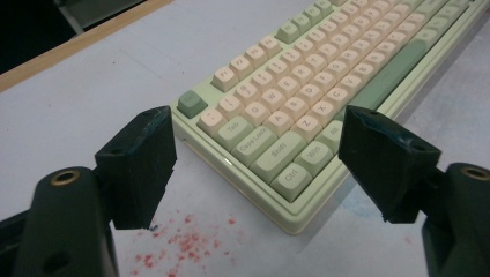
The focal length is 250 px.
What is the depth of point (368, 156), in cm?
9.1
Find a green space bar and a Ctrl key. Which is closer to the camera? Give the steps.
Green space bar: at (375, 92), depth ~ 19.2 cm
Ctrl key: at (295, 178), depth ~ 15.7 cm
Compare the depths: 15.7 < 19.2
Answer: Ctrl key
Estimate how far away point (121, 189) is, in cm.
7.5
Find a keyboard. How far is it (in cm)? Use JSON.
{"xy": [356, 52], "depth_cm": 21.9}
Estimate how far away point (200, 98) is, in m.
0.202
